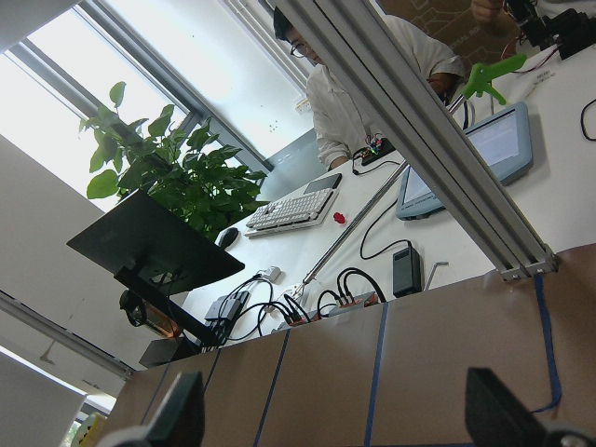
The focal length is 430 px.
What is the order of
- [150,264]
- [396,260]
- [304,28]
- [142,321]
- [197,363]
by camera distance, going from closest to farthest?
[304,28] < [396,260] < [197,363] < [150,264] < [142,321]

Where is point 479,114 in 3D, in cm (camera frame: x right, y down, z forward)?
(43.1, -26.3, 104.1)

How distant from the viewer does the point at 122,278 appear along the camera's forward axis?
113.9 cm

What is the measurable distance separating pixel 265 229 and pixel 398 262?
0.690 m

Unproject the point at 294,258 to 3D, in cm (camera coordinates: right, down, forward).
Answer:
(-1.5, 9.8, 121.9)

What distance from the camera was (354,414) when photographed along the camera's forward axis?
2.056 ft

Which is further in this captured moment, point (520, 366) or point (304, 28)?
point (520, 366)

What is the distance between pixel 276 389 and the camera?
78.9cm

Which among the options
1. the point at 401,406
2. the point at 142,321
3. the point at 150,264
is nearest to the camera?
the point at 401,406

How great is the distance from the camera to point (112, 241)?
1.135 meters

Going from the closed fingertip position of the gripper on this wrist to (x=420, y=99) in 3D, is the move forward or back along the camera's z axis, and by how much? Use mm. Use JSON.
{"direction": "forward", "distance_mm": 273}

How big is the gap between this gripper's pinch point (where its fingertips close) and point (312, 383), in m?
0.610

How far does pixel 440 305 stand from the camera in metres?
0.641

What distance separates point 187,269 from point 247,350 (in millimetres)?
312

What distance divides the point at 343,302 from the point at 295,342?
0.126 metres

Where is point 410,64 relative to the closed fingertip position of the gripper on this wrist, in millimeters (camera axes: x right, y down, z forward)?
(96, -213, 264)

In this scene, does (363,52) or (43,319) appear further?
(43,319)

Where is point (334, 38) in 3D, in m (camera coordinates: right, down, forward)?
(0.033, -0.174, 0.407)

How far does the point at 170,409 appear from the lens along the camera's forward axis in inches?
4.68

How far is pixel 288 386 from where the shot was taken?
769 millimetres

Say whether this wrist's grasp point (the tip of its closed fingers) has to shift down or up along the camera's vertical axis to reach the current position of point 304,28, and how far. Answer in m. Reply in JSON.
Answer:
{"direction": "up", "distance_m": 0.242}

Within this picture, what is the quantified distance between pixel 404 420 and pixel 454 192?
30.3cm

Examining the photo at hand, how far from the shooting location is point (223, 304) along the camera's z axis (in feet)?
4.245

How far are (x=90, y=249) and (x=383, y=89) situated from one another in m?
1.037

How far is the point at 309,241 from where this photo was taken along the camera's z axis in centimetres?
122.2

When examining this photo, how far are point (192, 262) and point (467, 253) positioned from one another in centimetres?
66.6
